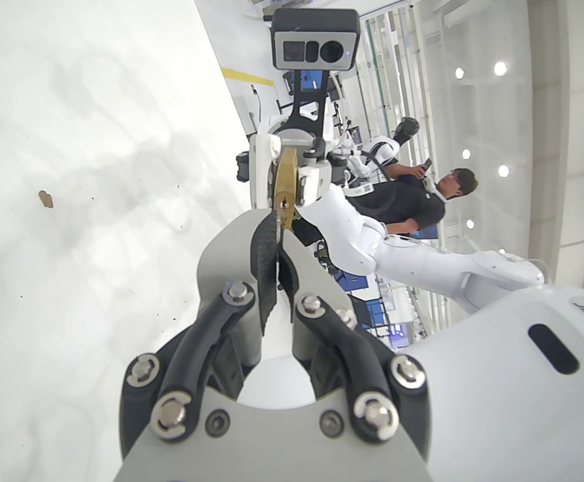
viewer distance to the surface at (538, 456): 23.9 centimeters
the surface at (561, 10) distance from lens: 295.4 centimeters
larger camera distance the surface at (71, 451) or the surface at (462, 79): the surface at (462, 79)
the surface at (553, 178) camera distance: 386.2 centimeters
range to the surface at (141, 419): 6.1 centimeters
